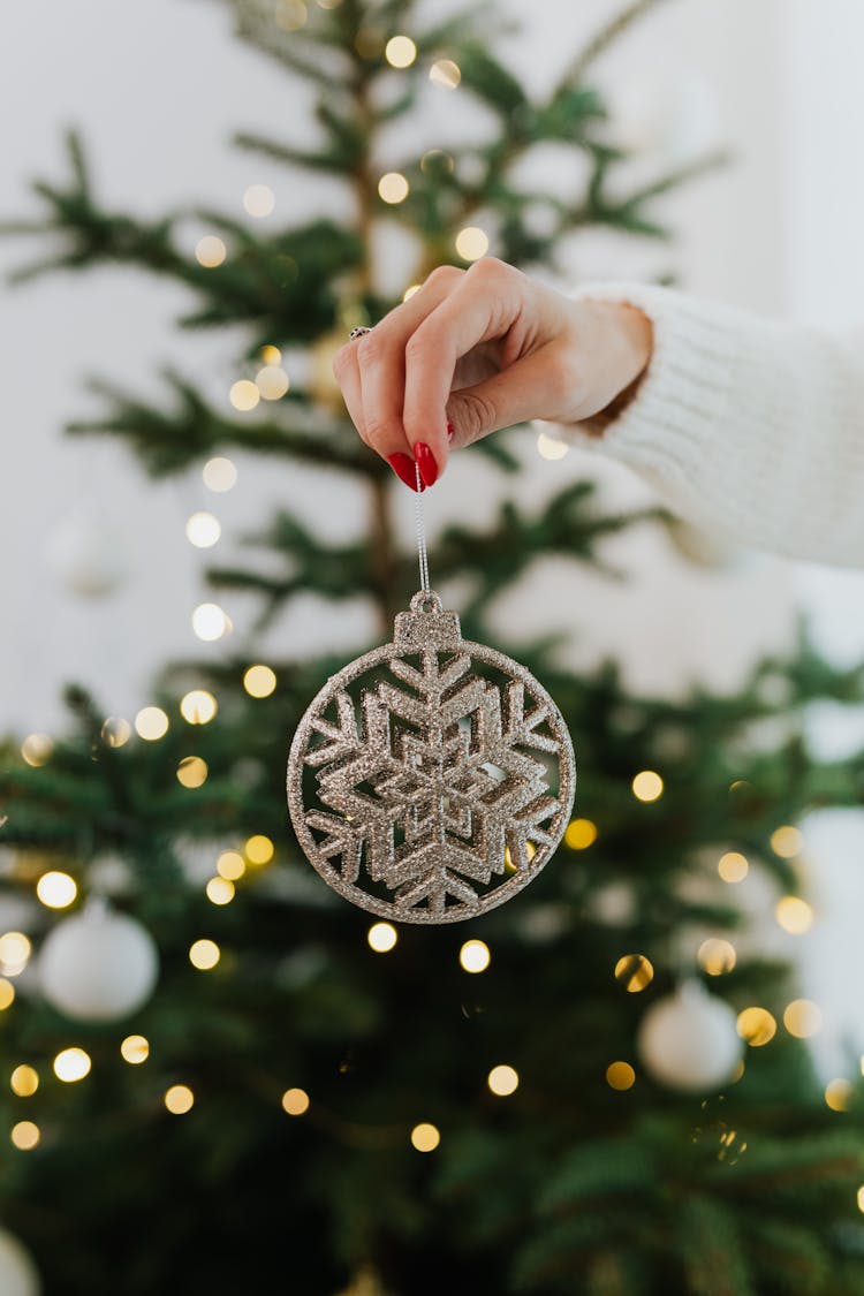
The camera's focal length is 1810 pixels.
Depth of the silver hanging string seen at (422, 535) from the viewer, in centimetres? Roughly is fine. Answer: 56 centimetres.
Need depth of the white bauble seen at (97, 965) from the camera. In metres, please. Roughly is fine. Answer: 0.78 metres.
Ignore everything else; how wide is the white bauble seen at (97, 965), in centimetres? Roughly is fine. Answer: 5 centimetres.
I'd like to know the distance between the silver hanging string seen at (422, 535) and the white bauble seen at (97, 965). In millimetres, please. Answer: 315 millimetres.
